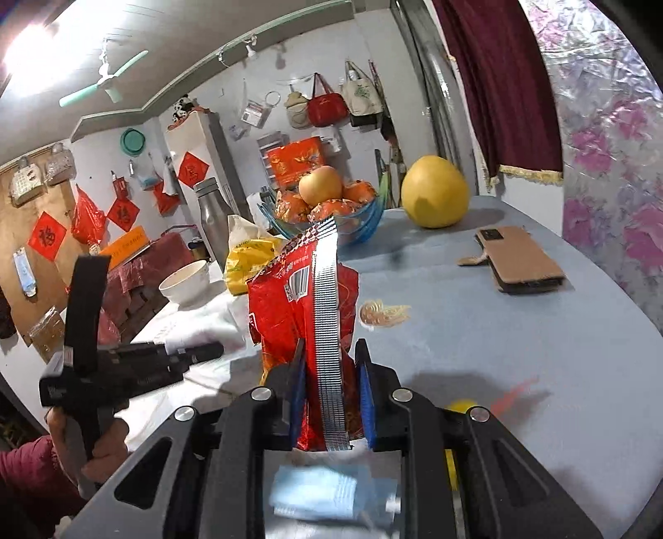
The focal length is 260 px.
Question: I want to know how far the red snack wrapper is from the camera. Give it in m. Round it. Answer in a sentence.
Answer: In this image, the depth of the red snack wrapper is roughly 0.11 m.

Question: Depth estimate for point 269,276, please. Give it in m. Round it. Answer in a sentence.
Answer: Point 269,276 has a depth from the camera of 0.14 m.

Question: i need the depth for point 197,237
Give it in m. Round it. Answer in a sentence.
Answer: The depth at point 197,237 is 2.53 m.

